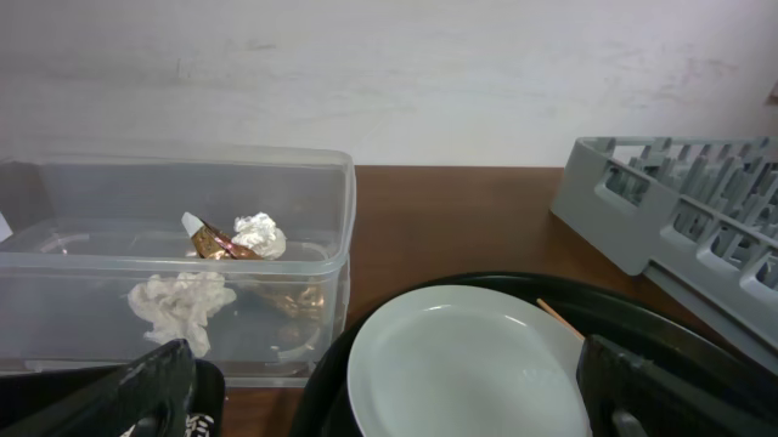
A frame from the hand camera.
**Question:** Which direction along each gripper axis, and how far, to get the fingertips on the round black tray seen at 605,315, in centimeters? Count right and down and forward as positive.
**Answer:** (19.9, 16.5, 21.5)

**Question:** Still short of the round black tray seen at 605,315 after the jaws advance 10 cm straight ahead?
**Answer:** Yes

